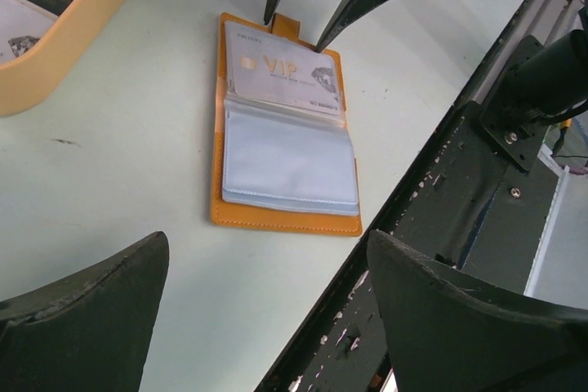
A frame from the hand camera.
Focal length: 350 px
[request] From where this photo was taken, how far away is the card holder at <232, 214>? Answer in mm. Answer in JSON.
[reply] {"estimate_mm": 208}
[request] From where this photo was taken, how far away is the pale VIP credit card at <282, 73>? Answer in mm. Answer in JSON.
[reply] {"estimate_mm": 249}
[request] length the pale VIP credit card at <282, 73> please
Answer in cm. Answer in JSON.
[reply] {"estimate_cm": 8.5}
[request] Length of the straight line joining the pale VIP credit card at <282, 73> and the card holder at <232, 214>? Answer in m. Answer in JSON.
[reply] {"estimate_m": 0.110}
